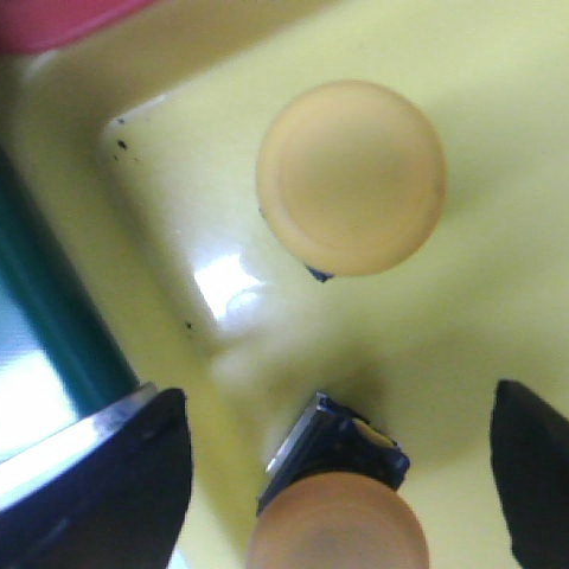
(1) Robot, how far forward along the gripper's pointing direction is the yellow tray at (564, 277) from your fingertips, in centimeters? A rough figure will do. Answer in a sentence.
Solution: In the pointing direction, the distance still to close between the jaws and the yellow tray at (564, 277) is 9 centimeters.
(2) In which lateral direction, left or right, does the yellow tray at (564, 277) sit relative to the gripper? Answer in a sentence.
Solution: In the photo, the yellow tray at (564, 277) is found to the right of the gripper.
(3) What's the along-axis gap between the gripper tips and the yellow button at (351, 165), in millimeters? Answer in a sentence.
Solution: Counting only the direction the gripper points, the yellow button at (351, 165) is ahead of the jaw tips by 22 millimeters.
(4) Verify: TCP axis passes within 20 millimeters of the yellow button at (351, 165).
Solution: Nope.
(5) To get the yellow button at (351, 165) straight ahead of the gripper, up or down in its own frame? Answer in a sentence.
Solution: In the gripper's own frame, the vertical direction toward the yellow button at (351, 165) is up.
